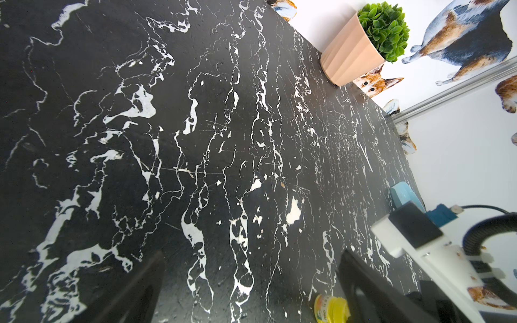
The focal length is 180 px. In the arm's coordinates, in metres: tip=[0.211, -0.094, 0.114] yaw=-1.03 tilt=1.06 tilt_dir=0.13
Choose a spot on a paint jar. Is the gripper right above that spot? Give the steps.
Paint jar: pixel (331, 307)
Where the gripper would land: (189, 256)
Error right in the image: about 0.174 m
Error up in the image: about -0.053 m
Image right, in the arm's axes = (cos(yaw), sin(yaw)) = (cos(-1.03), sin(-1.03)) = (0.515, -0.857)
Image up, in the arm's axes = (-sin(yaw), cos(yaw)) = (0.857, 0.515)
Move = error right * image right + error up * image up = 0.174 * (0.515, -0.857) + (-0.053) * (0.857, 0.515) = (0.044, -0.176) m
Target = tip + move = (0.211, -0.094) + (0.044, -0.176) = (0.255, -0.270) m
Length of the move = sqrt(0.044^2 + (-0.176)^2) = 0.181 m
Lined up (within 0.02 m)? 0.181 >= 0.02, so no
